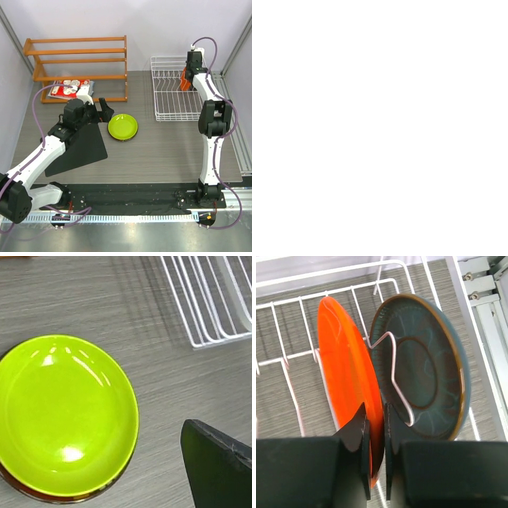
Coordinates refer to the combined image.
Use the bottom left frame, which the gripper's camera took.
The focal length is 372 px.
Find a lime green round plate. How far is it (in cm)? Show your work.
Pixel: (60, 416)
Opposite edges: (58, 334), (58, 502)
Size in the image = 502 - 334 = 168 px
True size ≈ 15.6 cm
Depth = focal length × true size / size in the image = 372 × 15.6 / 168 = 34.5 cm
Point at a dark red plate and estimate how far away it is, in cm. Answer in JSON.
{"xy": [54, 499], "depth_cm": 31.9}
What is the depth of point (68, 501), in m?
0.325
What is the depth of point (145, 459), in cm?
38.9
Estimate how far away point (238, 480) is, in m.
0.101
